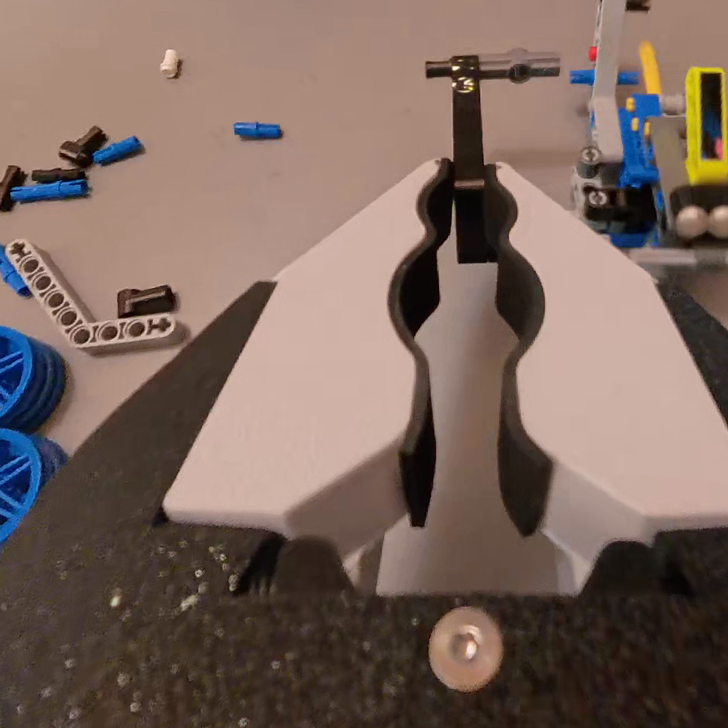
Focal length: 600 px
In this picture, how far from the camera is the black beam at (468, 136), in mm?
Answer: Estimated at 143 millimetres.
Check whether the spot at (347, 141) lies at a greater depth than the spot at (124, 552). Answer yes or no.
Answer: Yes.
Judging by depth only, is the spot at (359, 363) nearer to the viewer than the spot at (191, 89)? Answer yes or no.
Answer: Yes.
